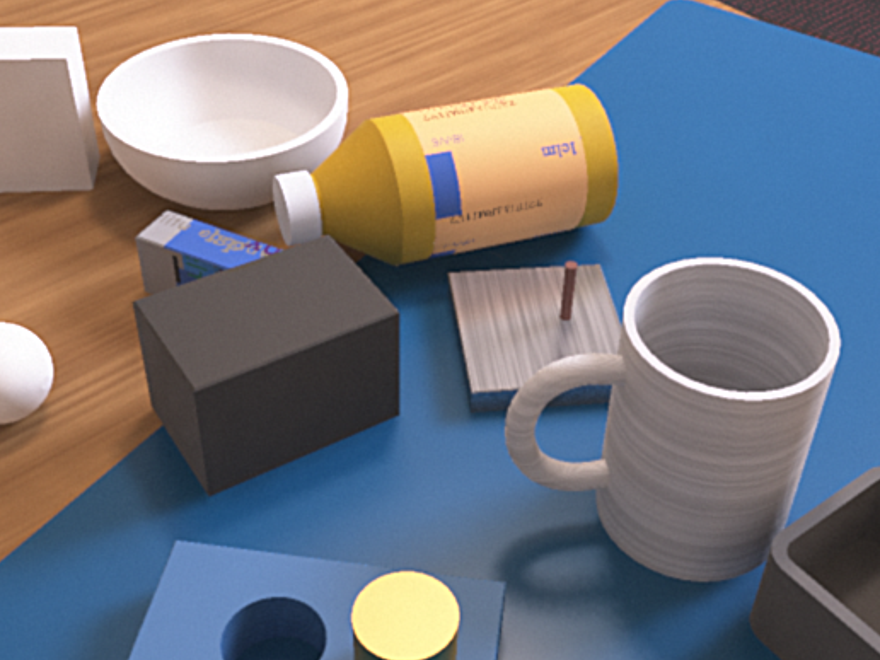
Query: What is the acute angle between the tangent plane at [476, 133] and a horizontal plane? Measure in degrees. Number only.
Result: 21
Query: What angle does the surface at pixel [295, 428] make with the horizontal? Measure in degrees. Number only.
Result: 90
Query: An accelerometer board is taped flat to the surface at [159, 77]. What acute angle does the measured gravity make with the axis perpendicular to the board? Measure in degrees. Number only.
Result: 80
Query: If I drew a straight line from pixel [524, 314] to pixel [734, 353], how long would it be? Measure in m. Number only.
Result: 0.101
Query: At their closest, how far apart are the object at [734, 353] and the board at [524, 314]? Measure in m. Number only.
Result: 0.021
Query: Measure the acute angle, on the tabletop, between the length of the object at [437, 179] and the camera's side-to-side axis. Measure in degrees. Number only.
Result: 20
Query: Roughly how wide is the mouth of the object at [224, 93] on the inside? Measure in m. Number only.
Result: 0.105
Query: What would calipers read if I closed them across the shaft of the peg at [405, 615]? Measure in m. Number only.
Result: 0.030
